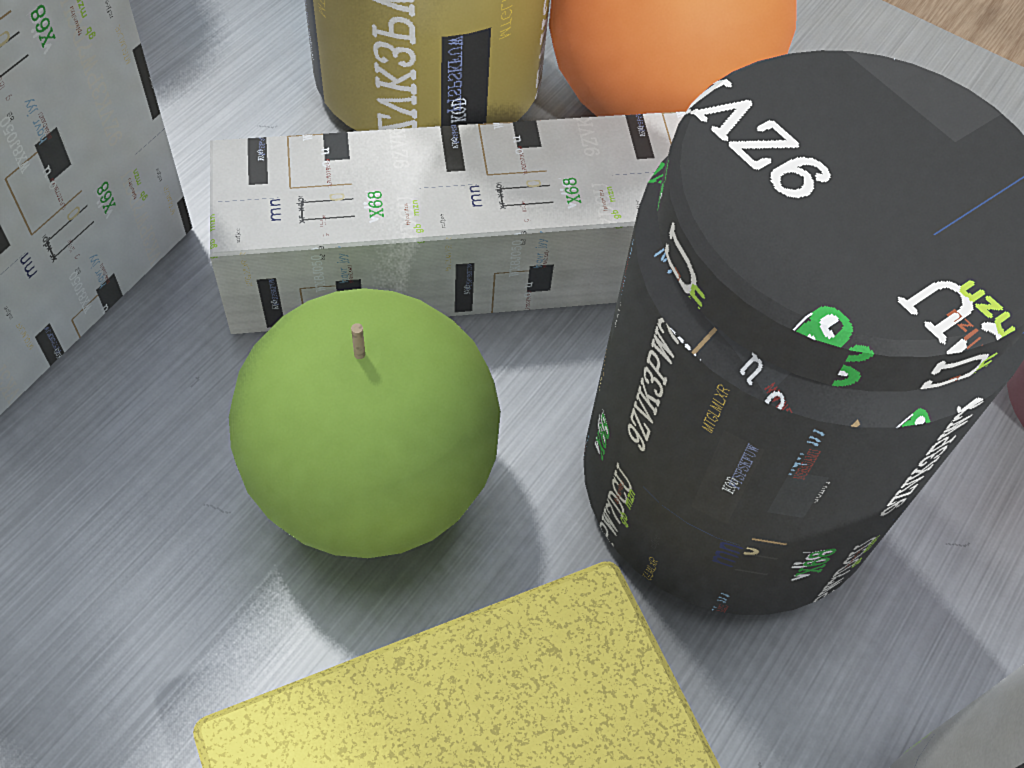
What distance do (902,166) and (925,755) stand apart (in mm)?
120

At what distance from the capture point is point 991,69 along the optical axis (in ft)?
1.31

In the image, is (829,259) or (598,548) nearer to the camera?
(829,259)

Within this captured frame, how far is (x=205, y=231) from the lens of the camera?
0.34 metres

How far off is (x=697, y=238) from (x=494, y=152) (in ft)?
0.43

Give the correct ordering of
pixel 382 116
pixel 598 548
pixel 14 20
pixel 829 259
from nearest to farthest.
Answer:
pixel 829 259
pixel 14 20
pixel 598 548
pixel 382 116

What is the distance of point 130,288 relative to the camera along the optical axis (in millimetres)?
328

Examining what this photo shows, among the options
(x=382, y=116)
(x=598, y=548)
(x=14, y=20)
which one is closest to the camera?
(x=14, y=20)

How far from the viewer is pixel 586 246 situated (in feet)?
1.02

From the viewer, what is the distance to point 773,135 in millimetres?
211

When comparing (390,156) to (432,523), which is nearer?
(432,523)

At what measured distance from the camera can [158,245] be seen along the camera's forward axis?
1.083 ft

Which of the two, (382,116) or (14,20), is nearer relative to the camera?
(14,20)

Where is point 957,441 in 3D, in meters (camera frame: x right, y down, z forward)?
(0.089, 0.011, 0.226)

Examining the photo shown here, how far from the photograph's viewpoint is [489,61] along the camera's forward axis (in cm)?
33.3

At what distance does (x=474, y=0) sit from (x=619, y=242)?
0.08 m

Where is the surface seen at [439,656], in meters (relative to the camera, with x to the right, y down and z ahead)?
(-0.016, 0.060, 0.250)

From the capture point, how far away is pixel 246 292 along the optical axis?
30.7cm

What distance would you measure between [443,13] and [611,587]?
16.3cm

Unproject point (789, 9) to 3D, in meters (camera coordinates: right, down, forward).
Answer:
(0.082, -0.110, 0.333)

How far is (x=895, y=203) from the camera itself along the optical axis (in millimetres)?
203

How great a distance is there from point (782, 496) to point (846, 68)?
0.279ft

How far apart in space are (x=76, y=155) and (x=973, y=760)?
0.788 feet
